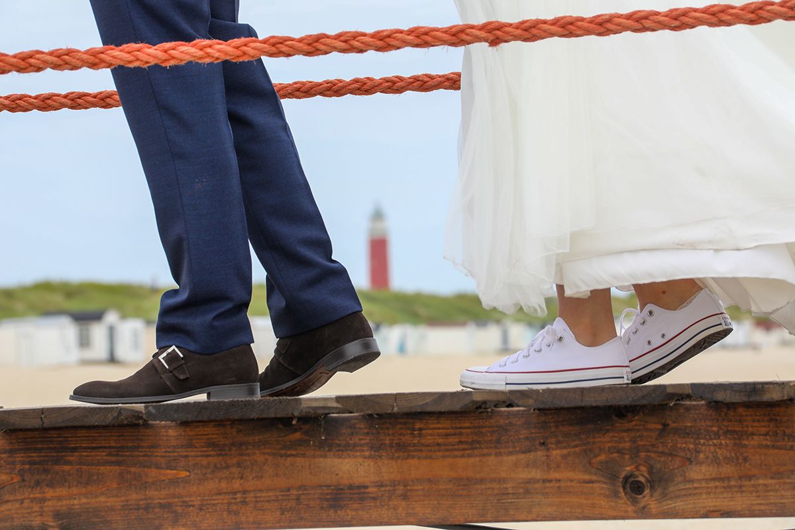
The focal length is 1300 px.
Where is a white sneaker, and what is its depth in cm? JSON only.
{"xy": [553, 364], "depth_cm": 206.6}
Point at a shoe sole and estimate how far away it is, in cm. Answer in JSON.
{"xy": [209, 391], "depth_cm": 204.2}
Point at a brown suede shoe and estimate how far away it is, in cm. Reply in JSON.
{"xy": [180, 378], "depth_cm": 201.6}
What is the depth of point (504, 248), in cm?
204.6
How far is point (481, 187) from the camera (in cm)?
209.0
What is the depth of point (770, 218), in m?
1.969
